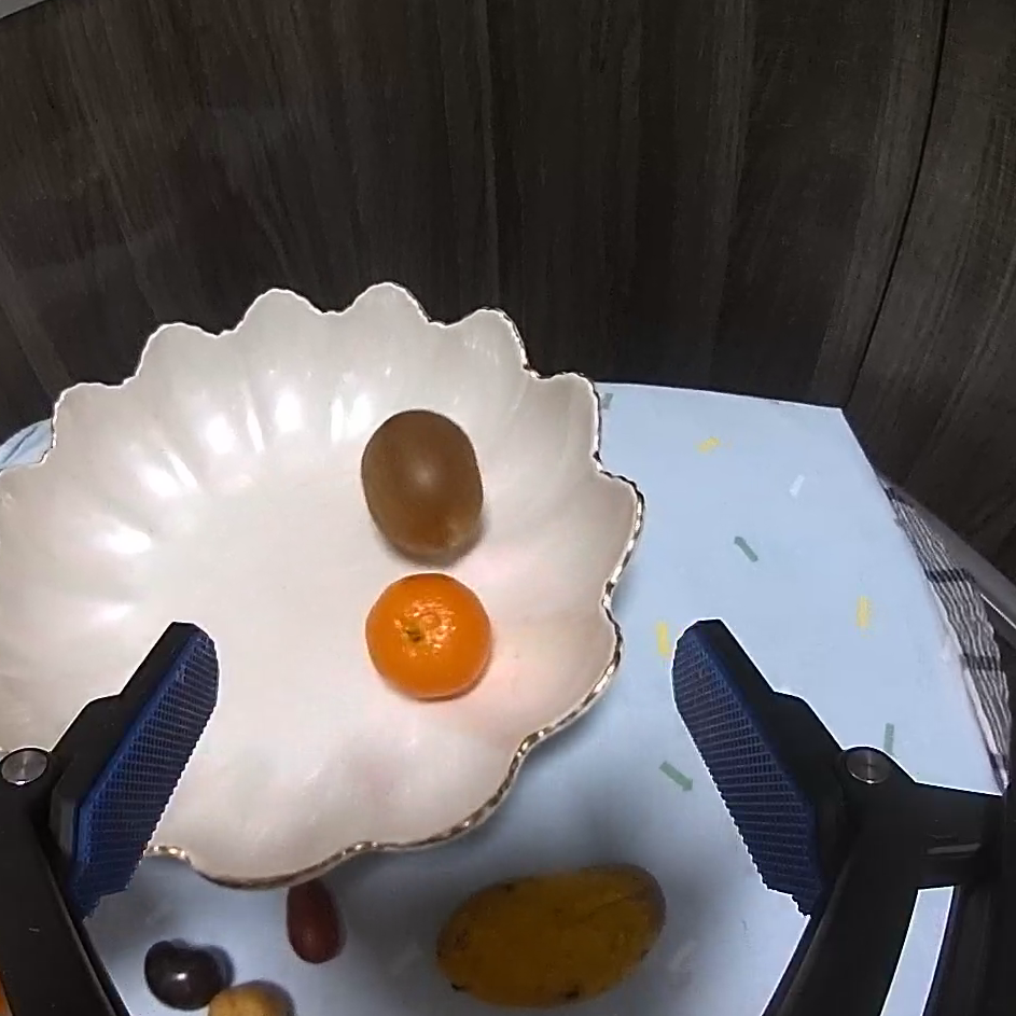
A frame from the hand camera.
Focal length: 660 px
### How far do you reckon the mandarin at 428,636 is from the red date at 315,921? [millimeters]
114 millimeters

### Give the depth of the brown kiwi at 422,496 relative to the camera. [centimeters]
26.6 centimeters

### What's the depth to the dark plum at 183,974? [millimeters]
160 millimeters

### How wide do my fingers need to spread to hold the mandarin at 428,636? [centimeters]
4.8 centimeters

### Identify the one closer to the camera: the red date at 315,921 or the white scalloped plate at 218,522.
the red date

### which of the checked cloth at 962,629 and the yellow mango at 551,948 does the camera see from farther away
the checked cloth

